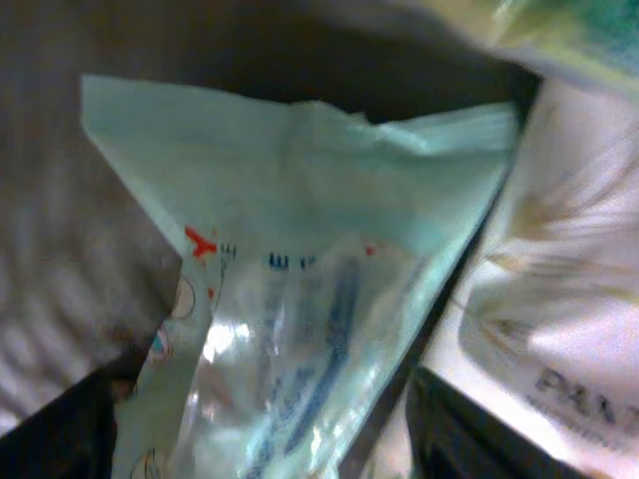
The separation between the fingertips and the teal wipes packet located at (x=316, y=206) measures 4.3 centimeters.
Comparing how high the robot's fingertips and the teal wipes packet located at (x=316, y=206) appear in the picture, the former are lower.
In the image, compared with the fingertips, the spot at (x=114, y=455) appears lower.
